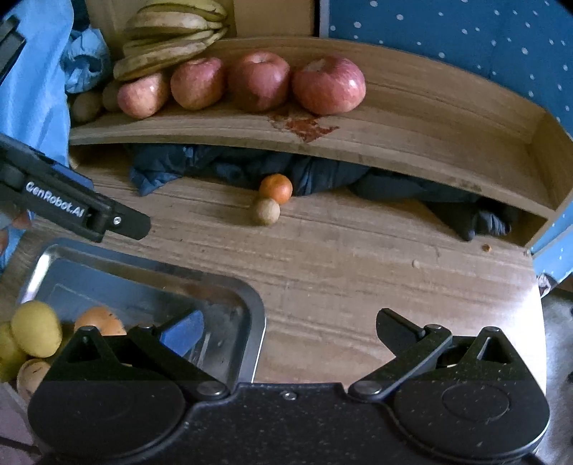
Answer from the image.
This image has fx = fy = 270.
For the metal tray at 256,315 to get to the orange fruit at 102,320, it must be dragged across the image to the left.
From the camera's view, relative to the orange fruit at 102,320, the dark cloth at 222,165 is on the right.
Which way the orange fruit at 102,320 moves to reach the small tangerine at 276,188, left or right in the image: right.
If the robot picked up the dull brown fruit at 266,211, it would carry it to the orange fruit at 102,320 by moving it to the left in the frame.
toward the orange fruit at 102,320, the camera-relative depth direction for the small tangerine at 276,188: closer
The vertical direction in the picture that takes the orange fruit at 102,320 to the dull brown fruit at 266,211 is up.
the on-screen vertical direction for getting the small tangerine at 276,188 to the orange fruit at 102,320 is down
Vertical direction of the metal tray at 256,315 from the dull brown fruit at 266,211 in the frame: down
